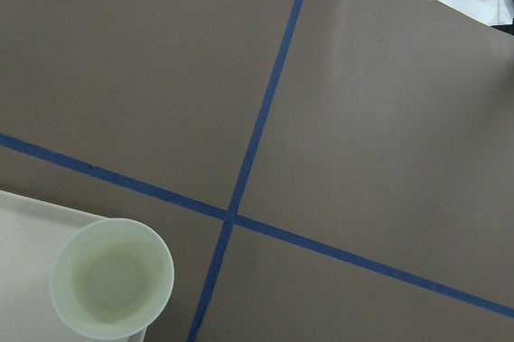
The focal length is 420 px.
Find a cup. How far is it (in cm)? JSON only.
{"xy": [113, 271], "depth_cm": 34.6}
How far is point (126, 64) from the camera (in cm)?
41.7
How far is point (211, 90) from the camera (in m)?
0.44
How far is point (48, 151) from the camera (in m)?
0.37
